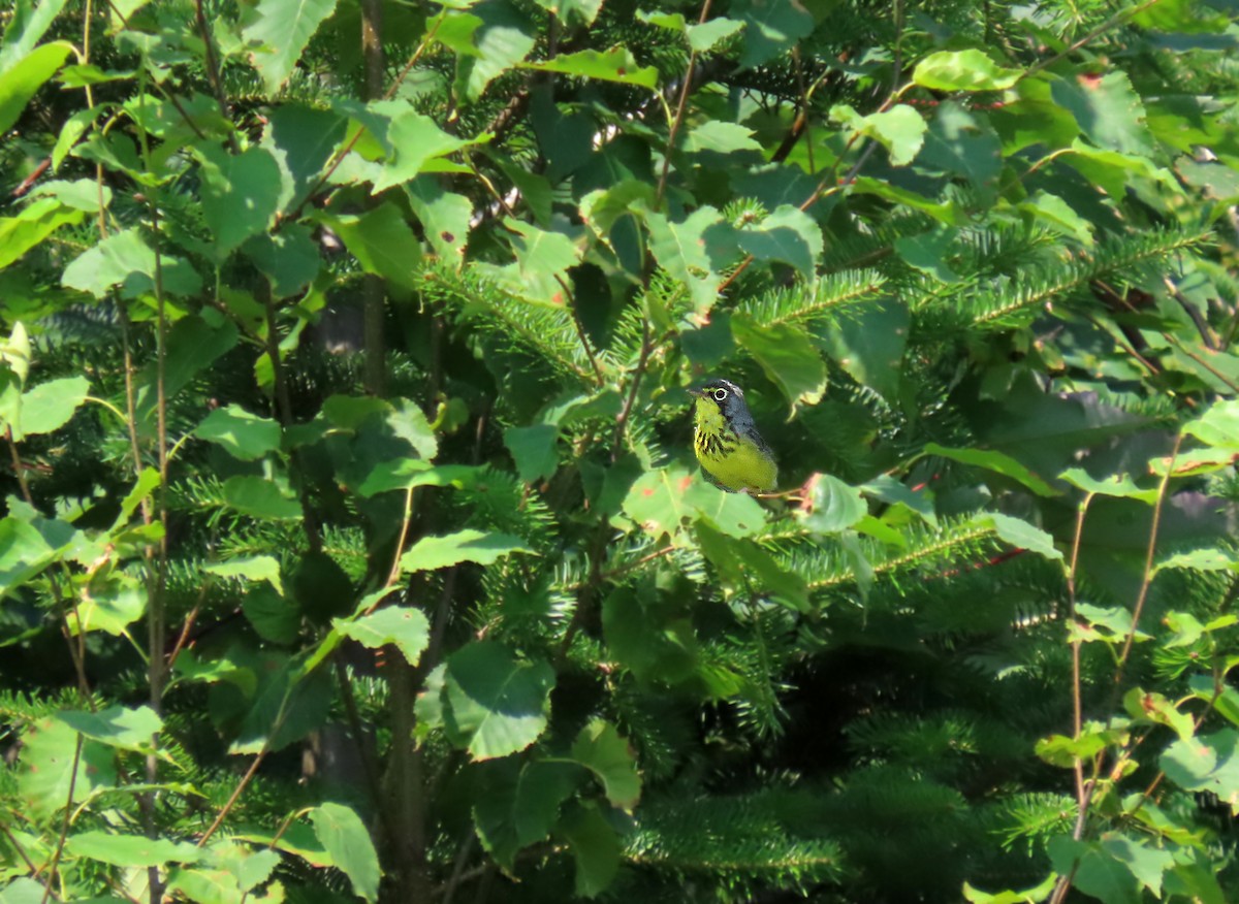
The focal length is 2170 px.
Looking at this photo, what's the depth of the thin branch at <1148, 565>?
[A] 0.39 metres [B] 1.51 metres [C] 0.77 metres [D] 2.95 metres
B
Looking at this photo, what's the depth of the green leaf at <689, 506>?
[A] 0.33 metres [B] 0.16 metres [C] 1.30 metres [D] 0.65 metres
C
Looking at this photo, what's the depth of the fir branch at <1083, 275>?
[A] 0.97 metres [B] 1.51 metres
B
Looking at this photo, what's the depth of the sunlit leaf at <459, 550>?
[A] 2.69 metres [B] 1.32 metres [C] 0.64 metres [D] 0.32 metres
B
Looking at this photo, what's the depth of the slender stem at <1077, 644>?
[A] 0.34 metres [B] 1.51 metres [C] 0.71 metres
B
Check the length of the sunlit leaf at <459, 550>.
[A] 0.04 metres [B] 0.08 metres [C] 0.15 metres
B
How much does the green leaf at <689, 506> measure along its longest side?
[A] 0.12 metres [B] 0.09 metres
B
